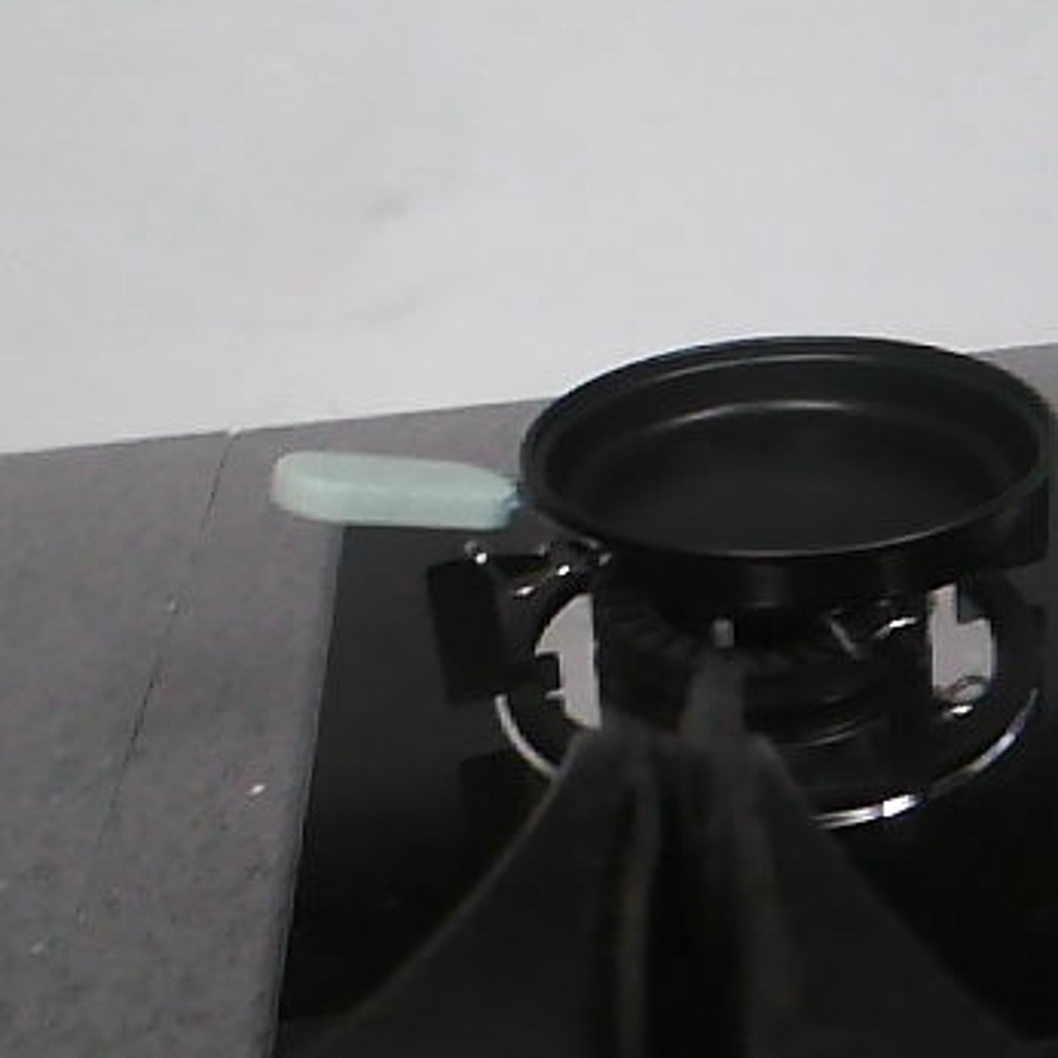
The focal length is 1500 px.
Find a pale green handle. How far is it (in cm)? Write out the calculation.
Location: (322, 487)
Opposite edges: (273, 486), (514, 495)
Apparent size = √((514 - 273)² + (495 - 486)²) = 241 px
Actual size ≈ 6.4 cm
Depth = focal length · actual size / apparent size = 1500 · 6.4 / 241 = 39.8 cm
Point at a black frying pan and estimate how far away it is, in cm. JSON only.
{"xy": [790, 472], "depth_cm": 51.3}
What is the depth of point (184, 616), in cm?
56.7
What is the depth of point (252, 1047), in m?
0.372
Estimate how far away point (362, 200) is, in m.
0.682
